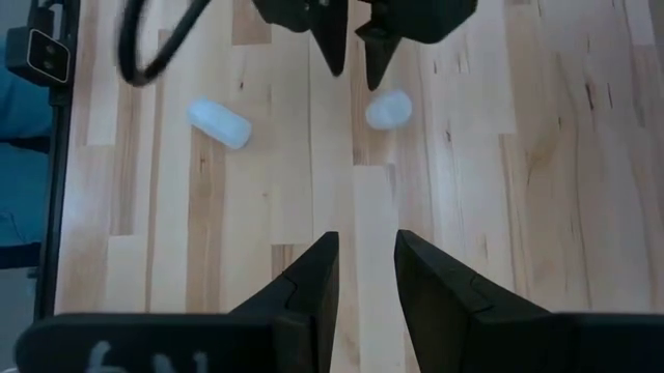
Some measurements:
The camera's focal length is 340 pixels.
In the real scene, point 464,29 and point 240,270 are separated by 359 mm, point to point.
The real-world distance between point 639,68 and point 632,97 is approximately 34 mm.
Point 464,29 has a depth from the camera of 374 mm.
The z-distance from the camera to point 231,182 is 362 mm.
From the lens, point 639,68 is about 356 mm away.
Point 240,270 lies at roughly 347 mm from the camera.
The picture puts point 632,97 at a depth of 352 mm.
